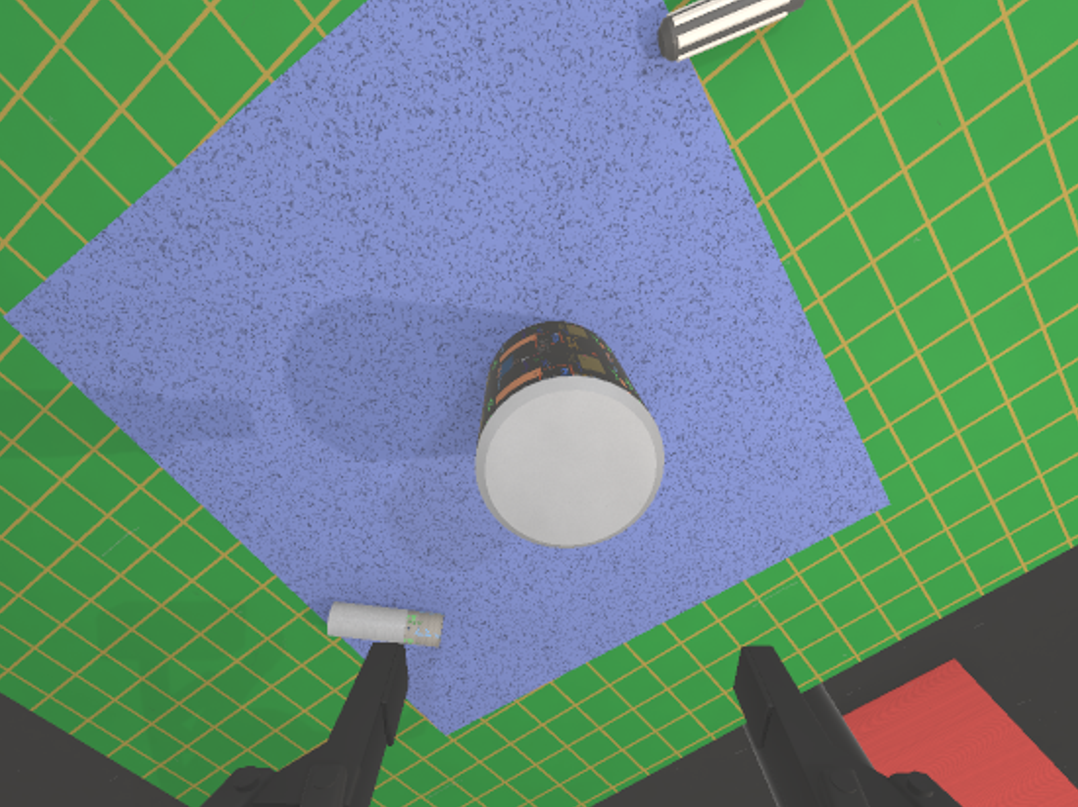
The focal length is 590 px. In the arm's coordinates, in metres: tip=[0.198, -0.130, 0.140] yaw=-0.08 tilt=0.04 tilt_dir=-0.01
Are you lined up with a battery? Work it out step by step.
Battery: pixel (385, 623)
Where the gripper would land: (553, 505)
Gap right in the image ≈ -0.096 m
Gap up in the image ≈ -0.134 m
Image right, in the arm's axes = (cos(yaw), sin(yaw)) = (cos(-0.08), sin(-0.08)) = (0.997, -0.080)
Image up, in the arm's axes = (-sin(yaw), cos(yaw)) = (0.080, 0.997)
Move = gap right × image right + gap up × image up = -0.096 × (0.997, -0.080) + (-0.134) × (0.080, 0.997) = (-0.106, -0.126) m
Goal = tip + move = (0.198, -0.130) + (-0.106, -0.126) = (0.092, -0.256) m
Distance to move = √((-0.106)² + (-0.126)²) = 0.165 m
Lined up (within 0.02 m)? 0.165 ≥ 0.02, so no
